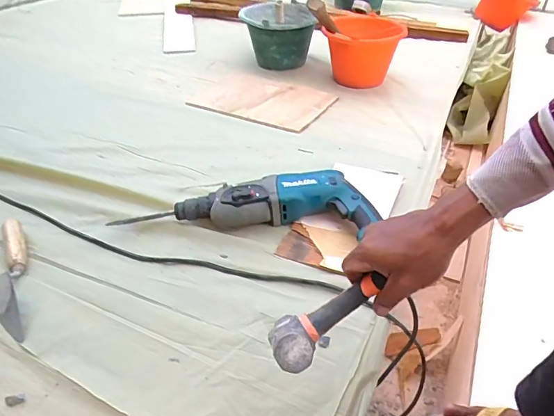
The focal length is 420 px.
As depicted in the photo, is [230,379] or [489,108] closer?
[230,379]

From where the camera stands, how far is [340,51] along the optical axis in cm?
131.9

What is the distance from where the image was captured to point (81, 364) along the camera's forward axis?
0.607 m

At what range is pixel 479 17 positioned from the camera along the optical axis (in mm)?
2141

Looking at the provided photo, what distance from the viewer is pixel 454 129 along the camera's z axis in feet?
5.373

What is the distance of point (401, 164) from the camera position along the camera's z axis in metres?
1.035

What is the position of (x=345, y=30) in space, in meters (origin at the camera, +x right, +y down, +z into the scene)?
(0.211, -0.549, 1.311)

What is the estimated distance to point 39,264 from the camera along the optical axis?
0.772m

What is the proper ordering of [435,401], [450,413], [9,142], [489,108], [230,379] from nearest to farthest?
[450,413] → [230,379] → [435,401] → [9,142] → [489,108]

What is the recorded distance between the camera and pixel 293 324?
1.424ft

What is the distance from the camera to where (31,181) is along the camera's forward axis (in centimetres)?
97.6

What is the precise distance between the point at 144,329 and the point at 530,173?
0.552 metres

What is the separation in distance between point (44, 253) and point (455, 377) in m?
0.815

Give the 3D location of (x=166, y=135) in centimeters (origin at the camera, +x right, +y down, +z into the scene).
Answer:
(-29.5, -19.4, 113.3)

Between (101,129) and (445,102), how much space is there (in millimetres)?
1065

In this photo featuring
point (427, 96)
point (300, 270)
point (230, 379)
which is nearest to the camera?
point (230, 379)

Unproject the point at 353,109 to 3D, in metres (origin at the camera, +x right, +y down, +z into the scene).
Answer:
(0.227, -0.292, 1.260)

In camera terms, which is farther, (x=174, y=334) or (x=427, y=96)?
(x=427, y=96)

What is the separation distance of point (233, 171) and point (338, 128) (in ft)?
1.054

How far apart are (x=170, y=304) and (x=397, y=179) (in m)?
0.571

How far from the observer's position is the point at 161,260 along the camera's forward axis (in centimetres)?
77.4

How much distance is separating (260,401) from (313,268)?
0.249 metres
